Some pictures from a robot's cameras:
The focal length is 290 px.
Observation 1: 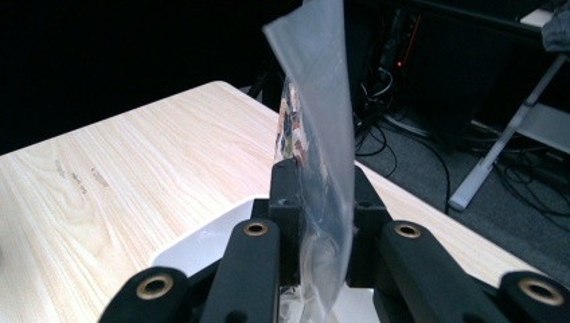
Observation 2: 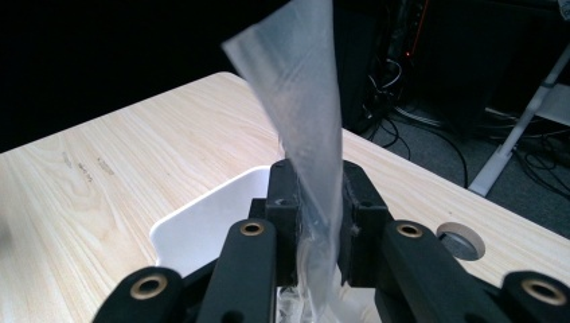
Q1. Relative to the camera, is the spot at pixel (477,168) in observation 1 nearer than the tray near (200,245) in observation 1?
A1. no

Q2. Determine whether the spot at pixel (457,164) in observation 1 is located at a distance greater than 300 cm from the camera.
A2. no

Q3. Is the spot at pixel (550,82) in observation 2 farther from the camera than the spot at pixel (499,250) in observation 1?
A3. yes

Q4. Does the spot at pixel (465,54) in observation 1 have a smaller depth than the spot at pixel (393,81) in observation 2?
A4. yes

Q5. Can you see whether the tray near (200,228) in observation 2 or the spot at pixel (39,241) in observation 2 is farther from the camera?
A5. the spot at pixel (39,241) in observation 2

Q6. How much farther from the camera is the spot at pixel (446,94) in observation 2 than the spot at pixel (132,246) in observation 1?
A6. 111.0 cm

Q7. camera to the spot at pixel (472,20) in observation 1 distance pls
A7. about 80.9 cm

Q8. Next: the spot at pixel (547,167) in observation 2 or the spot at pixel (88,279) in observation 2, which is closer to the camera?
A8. the spot at pixel (88,279) in observation 2

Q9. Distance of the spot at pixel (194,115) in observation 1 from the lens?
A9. about 54.3 cm

